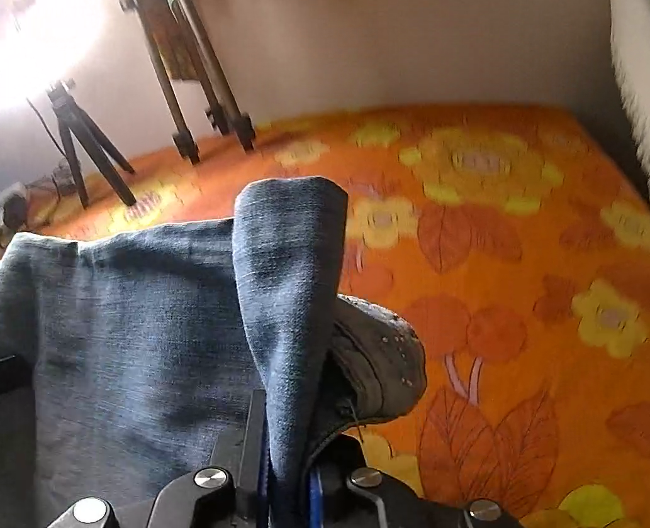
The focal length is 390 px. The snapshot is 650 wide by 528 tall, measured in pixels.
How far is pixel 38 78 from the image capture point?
0.360 metres

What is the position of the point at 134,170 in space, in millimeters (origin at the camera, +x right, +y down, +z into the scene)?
(-299, -158, 561)

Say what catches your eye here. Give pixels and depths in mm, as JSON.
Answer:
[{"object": "grey waistband", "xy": [372, 360], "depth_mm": 105}]

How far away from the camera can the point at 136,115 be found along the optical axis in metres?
0.549

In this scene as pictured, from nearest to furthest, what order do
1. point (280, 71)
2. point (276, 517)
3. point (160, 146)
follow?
point (276, 517)
point (280, 71)
point (160, 146)

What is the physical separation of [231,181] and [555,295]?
14.06 inches

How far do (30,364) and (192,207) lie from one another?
287 mm

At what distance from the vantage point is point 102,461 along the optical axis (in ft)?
0.454

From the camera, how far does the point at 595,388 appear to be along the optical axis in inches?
7.58

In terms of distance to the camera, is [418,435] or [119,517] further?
[418,435]

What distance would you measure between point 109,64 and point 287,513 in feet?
2.072

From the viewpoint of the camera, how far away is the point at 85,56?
45.9cm

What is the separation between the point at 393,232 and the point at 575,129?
1.056 feet

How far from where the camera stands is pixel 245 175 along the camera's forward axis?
44.7 centimetres

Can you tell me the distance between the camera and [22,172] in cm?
62.7

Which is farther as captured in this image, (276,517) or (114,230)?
(114,230)

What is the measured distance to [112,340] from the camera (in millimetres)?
152

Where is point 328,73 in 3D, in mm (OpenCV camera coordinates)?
(11, -265, 495)
